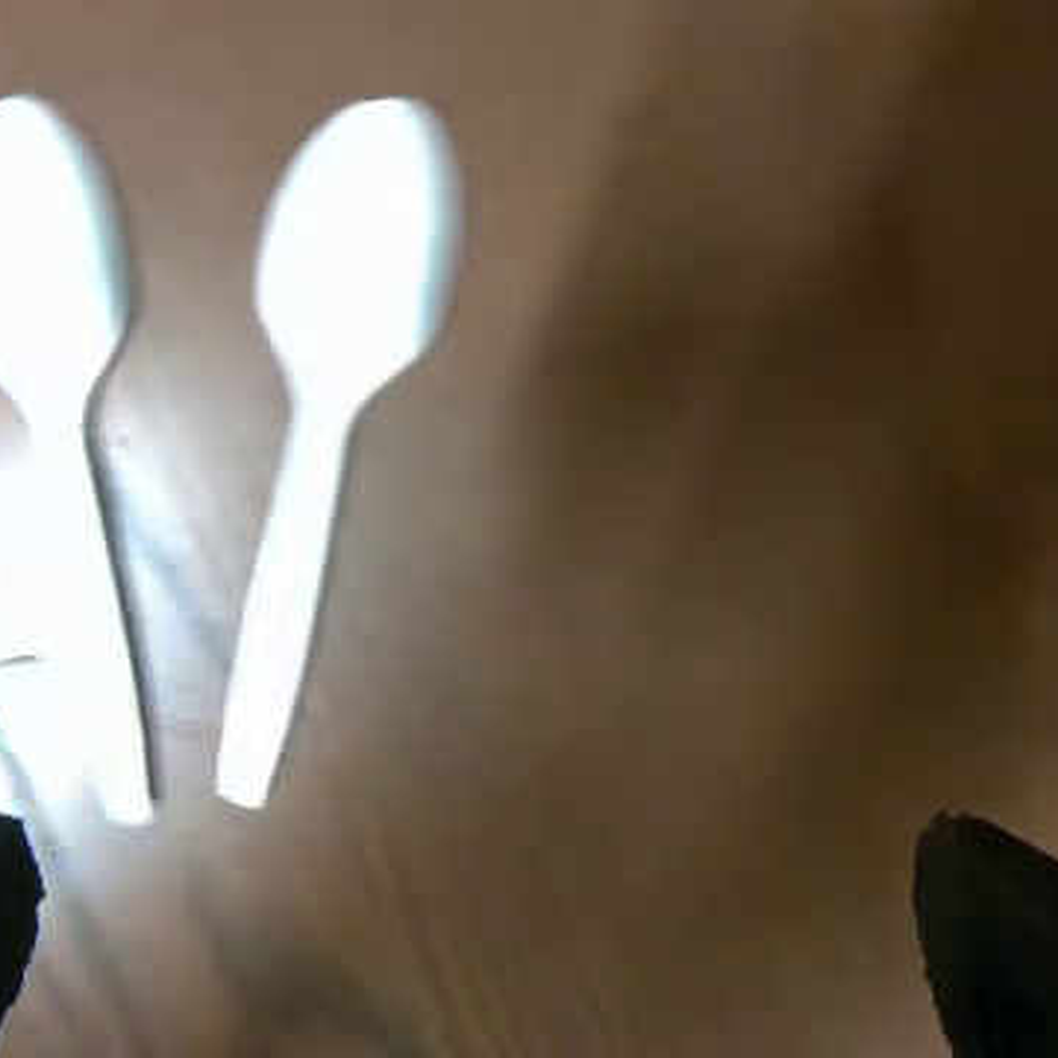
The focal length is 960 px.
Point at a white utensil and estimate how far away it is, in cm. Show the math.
Pixel: (357, 254)
Endpoints: (267, 797), (383, 102)
Apparent size = √((383 - 267)² + (797 - 102)²) = 705 px
Actual size ≈ 16.8 cm
Depth = focal length × actual size / apparent size = 960 × 16.8 / 705 = 22.9 cm
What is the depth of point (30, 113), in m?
0.204
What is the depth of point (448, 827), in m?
0.246
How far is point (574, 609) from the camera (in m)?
0.233
